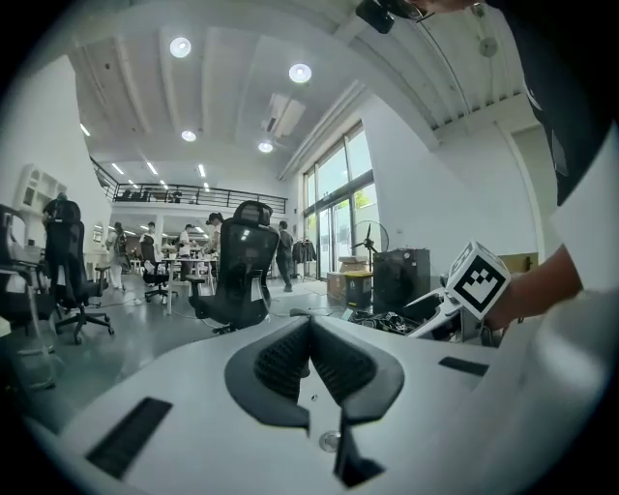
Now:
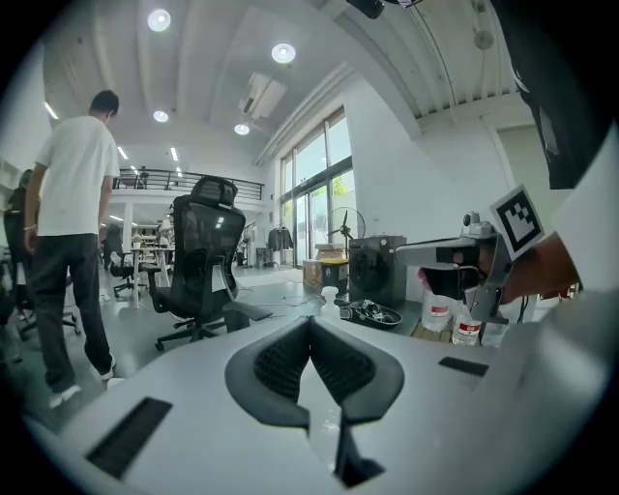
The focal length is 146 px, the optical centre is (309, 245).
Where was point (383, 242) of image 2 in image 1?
[406, 255]
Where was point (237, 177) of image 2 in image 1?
[262, 192]
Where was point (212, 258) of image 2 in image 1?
[251, 272]
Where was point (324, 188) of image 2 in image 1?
[347, 201]
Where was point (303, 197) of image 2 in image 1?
[326, 211]
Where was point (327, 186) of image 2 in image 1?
[349, 199]
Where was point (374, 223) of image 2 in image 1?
[397, 236]
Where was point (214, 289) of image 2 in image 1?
[252, 299]
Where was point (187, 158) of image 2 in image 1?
[214, 174]
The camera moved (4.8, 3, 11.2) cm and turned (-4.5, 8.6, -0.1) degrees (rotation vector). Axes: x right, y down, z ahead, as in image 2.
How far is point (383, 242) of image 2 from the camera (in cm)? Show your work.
Same point in image 1: (406, 255)
Lens distortion: too large to triangulate
Estimated depth ≈ 156.2 cm
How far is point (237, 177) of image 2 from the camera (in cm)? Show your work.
Same point in image 1: (262, 192)
Lens distortion: too large to triangulate
Estimated depth ≈ 558.8 cm
